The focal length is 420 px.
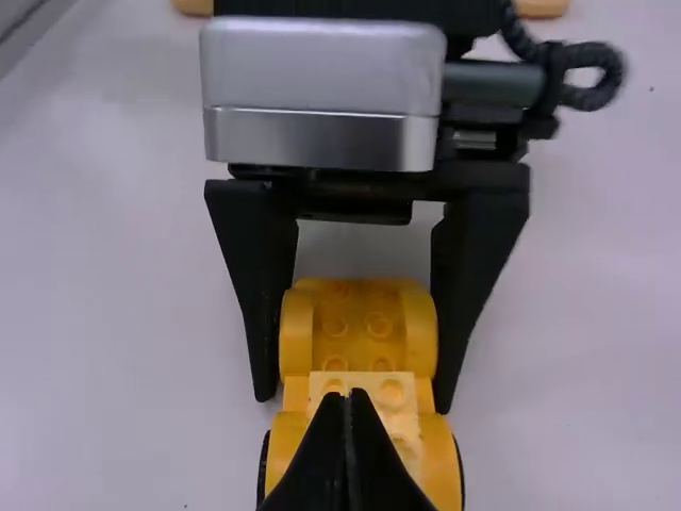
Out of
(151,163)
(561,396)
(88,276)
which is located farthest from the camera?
(151,163)

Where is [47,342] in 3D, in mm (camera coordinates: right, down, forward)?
(-125, 35, 176)

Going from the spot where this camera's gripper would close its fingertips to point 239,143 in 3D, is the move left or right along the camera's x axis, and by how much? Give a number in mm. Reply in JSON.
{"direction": "left", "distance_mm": 21}

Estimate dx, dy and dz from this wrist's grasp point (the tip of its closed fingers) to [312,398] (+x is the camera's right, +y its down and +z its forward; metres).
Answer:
(-0.009, 0.006, 0.028)

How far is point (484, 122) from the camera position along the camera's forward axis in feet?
0.414

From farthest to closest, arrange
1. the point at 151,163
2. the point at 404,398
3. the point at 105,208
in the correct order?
the point at 151,163
the point at 105,208
the point at 404,398

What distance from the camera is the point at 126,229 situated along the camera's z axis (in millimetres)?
217

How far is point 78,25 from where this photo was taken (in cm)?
37.2

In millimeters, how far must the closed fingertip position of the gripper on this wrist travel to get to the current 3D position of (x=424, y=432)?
39

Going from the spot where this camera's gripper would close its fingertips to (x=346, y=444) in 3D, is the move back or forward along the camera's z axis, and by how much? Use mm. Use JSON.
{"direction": "back", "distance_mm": 24}

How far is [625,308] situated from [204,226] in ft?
0.679

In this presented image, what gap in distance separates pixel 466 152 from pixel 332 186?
0.045 meters

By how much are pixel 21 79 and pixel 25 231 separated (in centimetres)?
17.3

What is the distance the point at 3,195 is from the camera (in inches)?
9.16

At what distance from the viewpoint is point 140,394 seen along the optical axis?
16.3cm

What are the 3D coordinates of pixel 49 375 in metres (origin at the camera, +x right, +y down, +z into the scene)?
(-0.118, 0.046, 0.167)

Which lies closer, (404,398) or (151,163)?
(404,398)

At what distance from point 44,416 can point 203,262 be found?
0.088 m

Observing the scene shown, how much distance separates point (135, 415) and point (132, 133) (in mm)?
189

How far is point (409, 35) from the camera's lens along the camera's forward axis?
0.072 m

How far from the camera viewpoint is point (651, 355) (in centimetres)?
17.4

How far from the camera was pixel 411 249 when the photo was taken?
0.209 m

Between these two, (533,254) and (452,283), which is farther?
(533,254)

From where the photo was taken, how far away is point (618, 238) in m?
0.215

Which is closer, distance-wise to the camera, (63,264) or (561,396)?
(561,396)

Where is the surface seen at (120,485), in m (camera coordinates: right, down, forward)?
(-0.076, 0.078, 0.143)
